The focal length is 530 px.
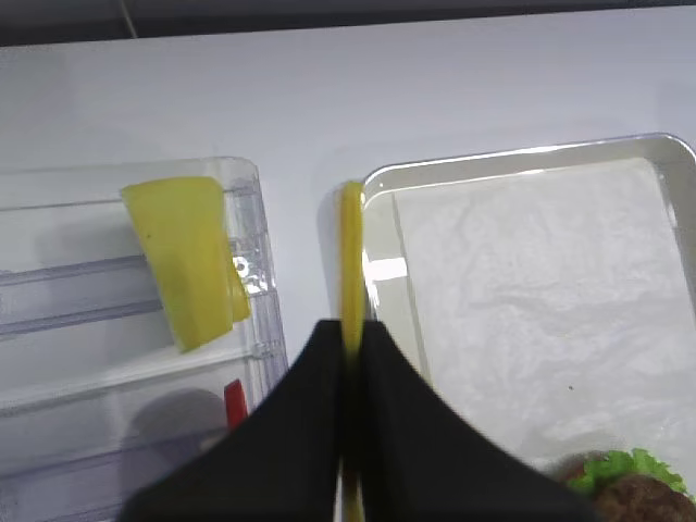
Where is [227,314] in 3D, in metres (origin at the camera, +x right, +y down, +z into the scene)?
(-0.064, 0.042, 0.281)

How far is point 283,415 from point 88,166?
298 mm

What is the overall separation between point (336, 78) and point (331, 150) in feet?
0.168

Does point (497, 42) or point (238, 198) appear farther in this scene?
point (497, 42)

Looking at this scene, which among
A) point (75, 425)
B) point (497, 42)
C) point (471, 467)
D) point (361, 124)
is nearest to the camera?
point (471, 467)

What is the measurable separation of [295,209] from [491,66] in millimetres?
177

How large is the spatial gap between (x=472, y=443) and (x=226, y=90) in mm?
320

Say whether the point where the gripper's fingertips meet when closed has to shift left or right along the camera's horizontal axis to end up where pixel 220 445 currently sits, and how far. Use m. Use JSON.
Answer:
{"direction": "left", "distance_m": 0.018}

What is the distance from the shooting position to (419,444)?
0.229 feet

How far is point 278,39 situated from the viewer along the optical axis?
362 millimetres

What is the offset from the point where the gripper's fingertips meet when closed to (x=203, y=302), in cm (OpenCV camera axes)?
(-7.1, 0.4, 13.7)

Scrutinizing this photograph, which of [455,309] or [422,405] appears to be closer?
[422,405]

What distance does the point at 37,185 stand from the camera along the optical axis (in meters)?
0.320

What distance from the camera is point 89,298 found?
1.029 feet

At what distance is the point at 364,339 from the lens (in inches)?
4.16

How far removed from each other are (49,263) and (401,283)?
21.2 centimetres

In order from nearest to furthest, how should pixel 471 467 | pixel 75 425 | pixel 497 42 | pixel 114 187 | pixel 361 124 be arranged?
pixel 471 467 → pixel 75 425 → pixel 114 187 → pixel 361 124 → pixel 497 42

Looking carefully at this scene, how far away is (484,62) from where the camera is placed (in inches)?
15.17

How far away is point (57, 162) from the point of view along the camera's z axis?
0.324m

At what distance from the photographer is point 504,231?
0.364m

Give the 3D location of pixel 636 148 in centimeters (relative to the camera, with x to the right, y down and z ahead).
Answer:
(20.5, -6.2, 38.3)

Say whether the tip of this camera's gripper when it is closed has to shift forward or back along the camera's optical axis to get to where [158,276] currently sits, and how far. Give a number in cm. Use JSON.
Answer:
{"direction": "forward", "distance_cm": 12.2}

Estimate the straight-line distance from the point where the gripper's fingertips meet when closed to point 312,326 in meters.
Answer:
0.216

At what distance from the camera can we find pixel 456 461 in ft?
0.213

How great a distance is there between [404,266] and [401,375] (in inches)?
10.18

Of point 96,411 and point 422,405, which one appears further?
point 96,411

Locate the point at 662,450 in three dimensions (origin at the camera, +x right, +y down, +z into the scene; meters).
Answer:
(0.206, 0.142, 0.354)
